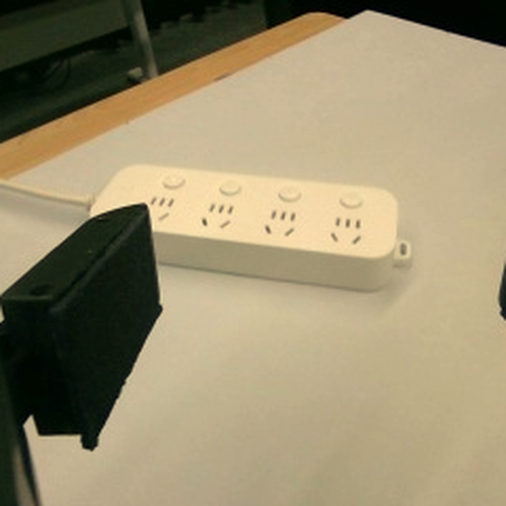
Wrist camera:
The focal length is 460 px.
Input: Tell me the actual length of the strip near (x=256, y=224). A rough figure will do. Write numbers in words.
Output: nine inches
